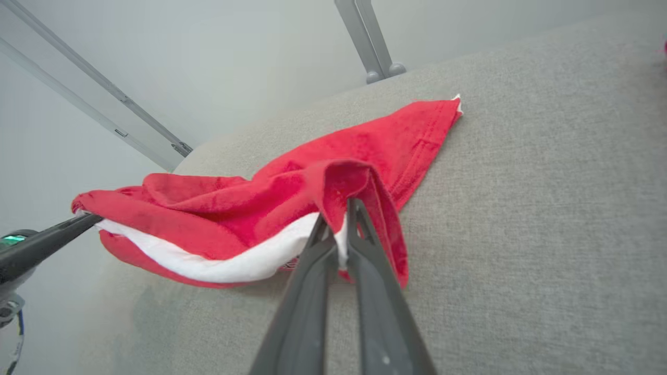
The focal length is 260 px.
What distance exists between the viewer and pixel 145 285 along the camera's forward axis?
0.355 metres

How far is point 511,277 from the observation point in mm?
151

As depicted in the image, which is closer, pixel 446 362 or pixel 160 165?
pixel 446 362

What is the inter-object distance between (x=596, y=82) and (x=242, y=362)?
37.0 cm

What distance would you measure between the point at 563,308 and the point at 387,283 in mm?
133

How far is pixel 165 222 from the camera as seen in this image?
200 millimetres

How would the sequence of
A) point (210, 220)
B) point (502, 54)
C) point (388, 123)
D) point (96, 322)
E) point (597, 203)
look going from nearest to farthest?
point (597, 203) → point (210, 220) → point (388, 123) → point (502, 54) → point (96, 322)

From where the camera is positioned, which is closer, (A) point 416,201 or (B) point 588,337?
(B) point 588,337

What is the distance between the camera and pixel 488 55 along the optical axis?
0.969ft

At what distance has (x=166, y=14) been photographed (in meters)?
0.702

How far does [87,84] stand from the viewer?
3.178 ft

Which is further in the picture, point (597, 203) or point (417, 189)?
point (417, 189)

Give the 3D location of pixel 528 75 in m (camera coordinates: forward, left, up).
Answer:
(0.237, -0.183, 0.106)

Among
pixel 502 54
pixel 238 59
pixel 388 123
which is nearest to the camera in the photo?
pixel 388 123

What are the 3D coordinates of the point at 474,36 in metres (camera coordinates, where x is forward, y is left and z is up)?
(0.534, -0.297, 0.321)

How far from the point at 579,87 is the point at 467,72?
11.2cm

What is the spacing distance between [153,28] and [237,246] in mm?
903

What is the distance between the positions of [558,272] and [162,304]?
0.388 metres

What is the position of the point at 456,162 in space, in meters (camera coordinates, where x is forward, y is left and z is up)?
(0.214, -0.102, 0.021)

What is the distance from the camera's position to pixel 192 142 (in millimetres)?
1214

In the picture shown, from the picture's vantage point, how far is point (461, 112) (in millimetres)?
235

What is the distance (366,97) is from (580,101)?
0.232 meters

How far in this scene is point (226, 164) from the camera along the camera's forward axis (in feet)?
1.438
